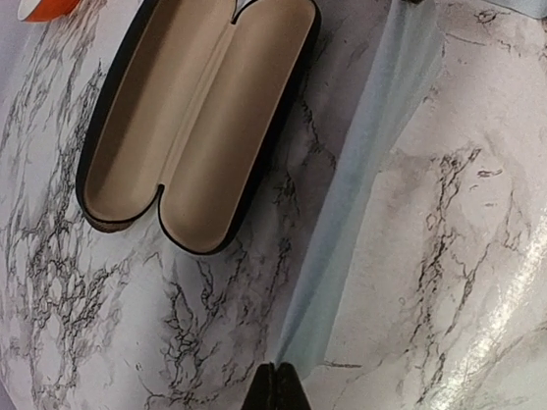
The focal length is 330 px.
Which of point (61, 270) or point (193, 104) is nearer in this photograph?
point (193, 104)

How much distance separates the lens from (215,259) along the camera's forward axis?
19.5 cm

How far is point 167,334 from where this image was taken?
207mm

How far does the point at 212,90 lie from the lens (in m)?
0.189

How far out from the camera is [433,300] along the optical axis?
0.466 ft

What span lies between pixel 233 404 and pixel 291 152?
158mm

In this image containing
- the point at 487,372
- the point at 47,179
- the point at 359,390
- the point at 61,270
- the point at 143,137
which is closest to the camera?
the point at 487,372

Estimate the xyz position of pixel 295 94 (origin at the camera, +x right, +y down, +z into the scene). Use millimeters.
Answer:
(12, -63, 182)

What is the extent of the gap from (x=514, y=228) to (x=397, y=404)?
0.106 metres

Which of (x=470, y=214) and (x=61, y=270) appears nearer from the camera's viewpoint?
(x=470, y=214)

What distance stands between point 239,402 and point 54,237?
0.237m

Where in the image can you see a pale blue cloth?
[375,141]

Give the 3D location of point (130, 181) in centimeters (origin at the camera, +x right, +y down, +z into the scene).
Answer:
(-8.4, -1.4, 18.3)

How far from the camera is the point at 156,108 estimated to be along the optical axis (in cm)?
18.2

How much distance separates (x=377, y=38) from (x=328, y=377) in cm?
18.7

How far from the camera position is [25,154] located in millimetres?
328

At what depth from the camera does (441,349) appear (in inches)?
5.41

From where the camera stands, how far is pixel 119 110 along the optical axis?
149 millimetres
